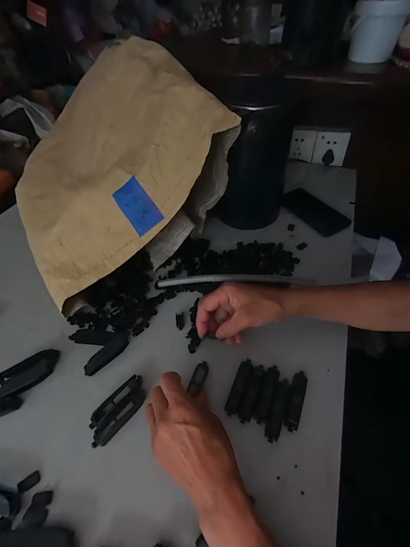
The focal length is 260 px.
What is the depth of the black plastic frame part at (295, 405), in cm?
32.7
